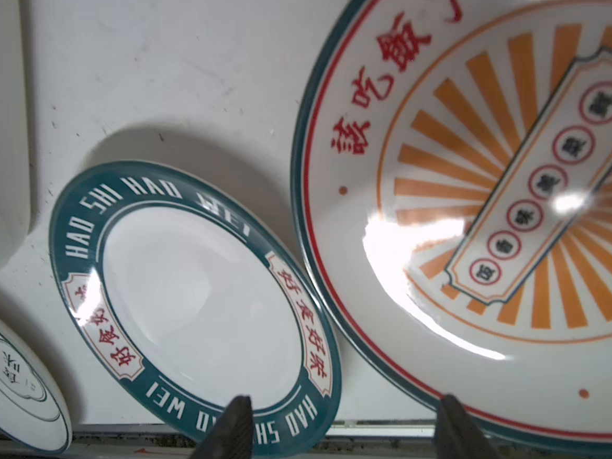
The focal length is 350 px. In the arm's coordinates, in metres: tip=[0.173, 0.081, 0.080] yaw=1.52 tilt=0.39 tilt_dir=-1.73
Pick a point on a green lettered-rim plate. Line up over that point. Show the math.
Green lettered-rim plate: pixel (192, 305)
Where the gripper would land: (397, 279)
Error right in the image ≈ -0.115 m
Error up in the image ≈ -0.044 m
Image right, in the arm's axes = (cos(yaw), sin(yaw)) = (cos(1.52), sin(1.52)) = (0.051, 0.999)
Image up, in the arm's axes = (-sin(yaw), cos(yaw)) = (-0.999, 0.051)
Move = error right × image right + error up × image up = -0.115 × (0.051, 0.999) + (-0.044) × (-0.999, 0.051) = (0.038, -0.117) m
New position = tip + move = (0.173, 0.081) + (0.038, -0.117) = (0.211, -0.036) m
Length of the move = √(0.038² + (-0.117)²) = 0.123 m
Lined up before the move (within 0.02 m)? 0.123 ≥ 0.02, so no
